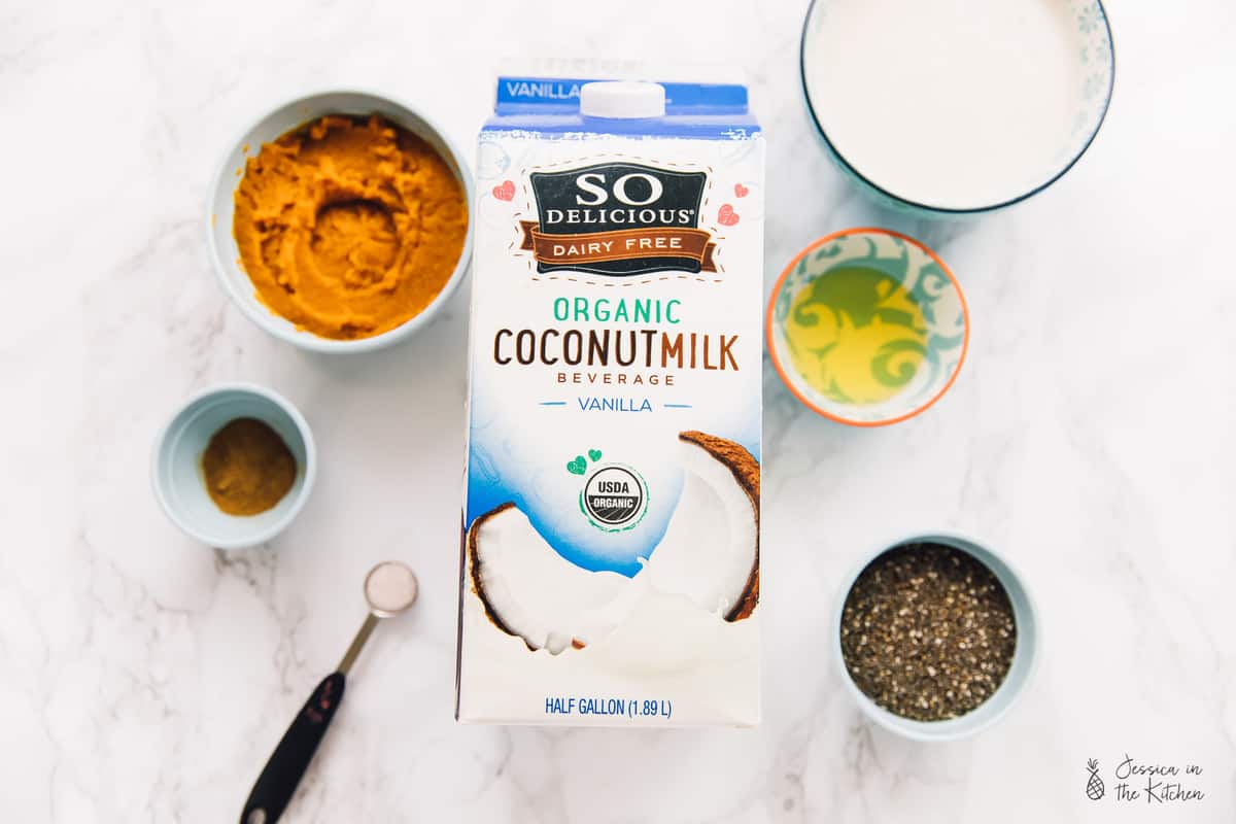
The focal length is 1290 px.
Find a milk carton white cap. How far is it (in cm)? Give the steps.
Pixel: (622, 99)
Edges: (580, 99), (663, 99)
Size in pixels = 663 - 580 = 83 px
Actual size ~ 2.9 cm
Distance from the camera = focal length * actual size / size in pixels = 1290 * 2.9 / 83 = 45.1 cm
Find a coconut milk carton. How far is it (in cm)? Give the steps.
Pixel: (614, 408)
Edges: (610, 724), (619, 87)
Size in pixels = sqrt((619 - 610)**2 + (724 - 87)**2) = 637 px
Actual size ~ 21.5 cm
Distance from the camera = focal length * actual size / size in pixels = 1290 * 21.5 / 637 = 43.5 cm
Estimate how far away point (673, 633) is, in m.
0.43
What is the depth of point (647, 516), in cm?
43.4
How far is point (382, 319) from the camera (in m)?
0.50
